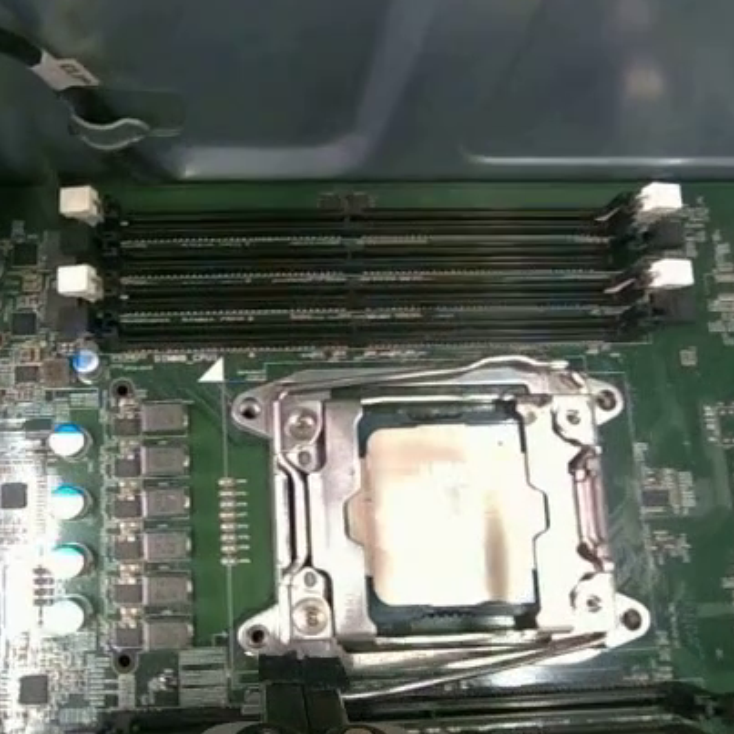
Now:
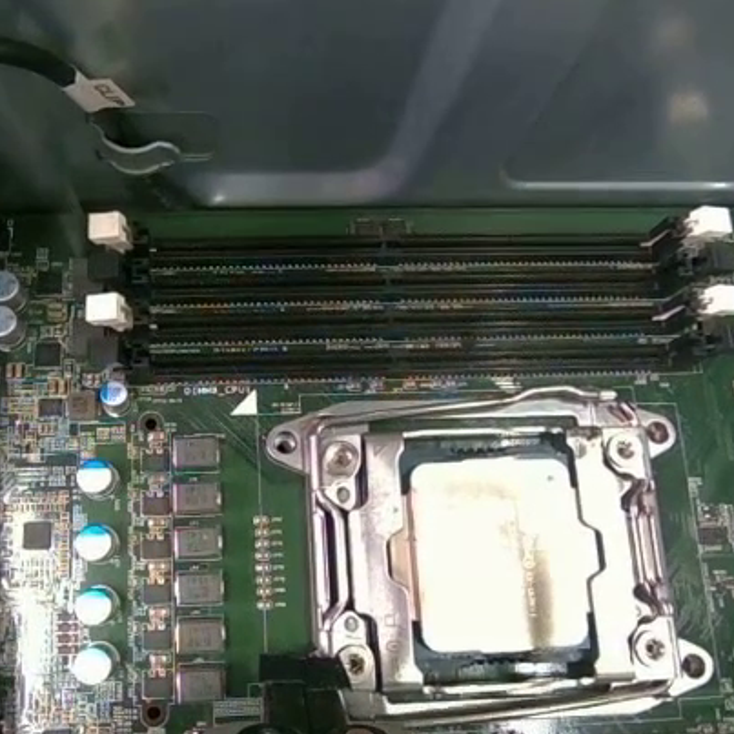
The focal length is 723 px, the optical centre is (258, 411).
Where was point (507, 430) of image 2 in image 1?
[462, 398]
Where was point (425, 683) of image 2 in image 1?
[378, 634]
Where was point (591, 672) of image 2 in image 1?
[533, 625]
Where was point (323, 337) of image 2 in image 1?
[287, 308]
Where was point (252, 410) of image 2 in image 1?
[218, 377]
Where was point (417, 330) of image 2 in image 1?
[378, 301]
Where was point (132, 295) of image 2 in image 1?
[103, 267]
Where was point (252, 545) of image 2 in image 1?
[217, 505]
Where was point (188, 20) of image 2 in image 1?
[148, 3]
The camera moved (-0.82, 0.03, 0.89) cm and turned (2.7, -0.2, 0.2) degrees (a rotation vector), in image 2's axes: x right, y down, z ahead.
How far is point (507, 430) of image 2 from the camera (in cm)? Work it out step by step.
In image 1: (462, 398)
Lens distortion: small
Without the rotation = (462, 398) rotated by (-2.7, 0.2, -0.2) degrees = (465, 431)
Disparity in x = 465 - 507 = -42 px
Pixels from centre = 465 - 258 = 207 px
Depth = (focal length · move right - pixels from centre · move ahead) / disparity = (723 · (-0.82) - 207 · 0.89) / (-42) = (-592.86 - 184.23) / (-42) = -777.09 / (-42) = 18.5 cm
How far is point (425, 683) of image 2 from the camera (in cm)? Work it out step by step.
In image 1: (378, 634)
Lens distortion: small
Without the rotation = (378, 634) rotated by (-2.7, 0.2, -0.2) degrees = (383, 672)
Disparity in x = 383 - 425 = -42 px
Pixels from centre = 383 - 258 = 125 px
Depth = (focal length · move right - pixels from centre · move ahead) / disparity = (723 · (-0.82) - 125 · 0.89) / (-42) = (-592.86 - 111.25) / (-42) = -704.11 / (-42) = 16.8 cm
